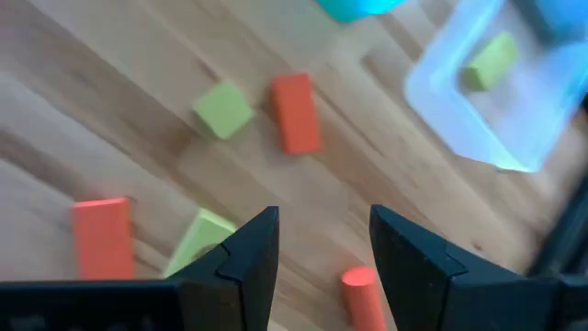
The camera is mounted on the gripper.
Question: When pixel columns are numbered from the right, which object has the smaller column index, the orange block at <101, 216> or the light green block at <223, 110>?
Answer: The light green block.

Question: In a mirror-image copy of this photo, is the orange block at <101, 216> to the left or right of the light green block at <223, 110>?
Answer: Right.

